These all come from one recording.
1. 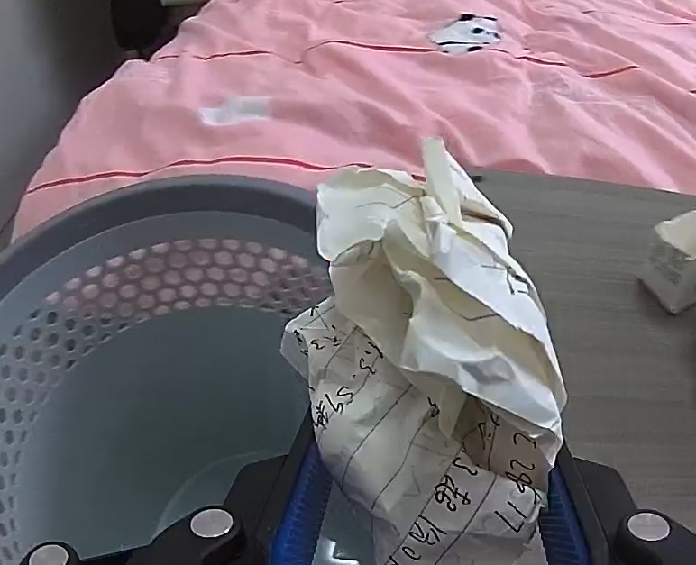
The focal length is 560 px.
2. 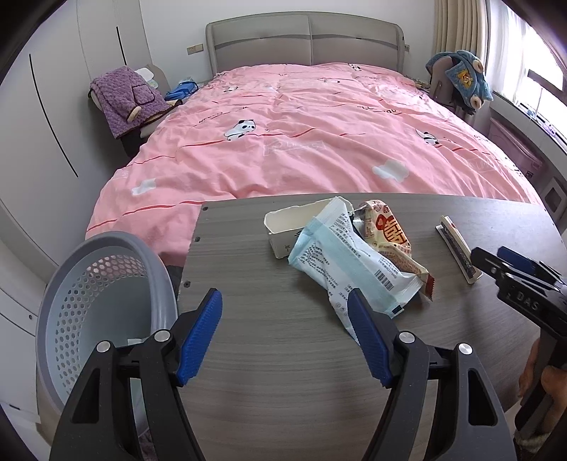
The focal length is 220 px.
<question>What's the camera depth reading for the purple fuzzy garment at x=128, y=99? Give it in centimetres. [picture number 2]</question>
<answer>81.4 centimetres</answer>
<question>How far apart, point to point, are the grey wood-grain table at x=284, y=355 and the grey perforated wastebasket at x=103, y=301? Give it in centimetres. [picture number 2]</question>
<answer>32.7 centimetres</answer>
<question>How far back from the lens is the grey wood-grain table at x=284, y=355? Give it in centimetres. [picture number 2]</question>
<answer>16.1 centimetres</answer>
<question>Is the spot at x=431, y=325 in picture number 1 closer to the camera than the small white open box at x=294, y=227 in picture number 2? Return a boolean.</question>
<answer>true</answer>
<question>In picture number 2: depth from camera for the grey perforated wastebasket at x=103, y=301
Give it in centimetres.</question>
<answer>26.6 centimetres</answer>
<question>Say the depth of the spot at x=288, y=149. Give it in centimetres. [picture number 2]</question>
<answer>46.7 centimetres</answer>
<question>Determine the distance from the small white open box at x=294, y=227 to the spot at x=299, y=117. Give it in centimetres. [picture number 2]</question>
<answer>51.6 centimetres</answer>
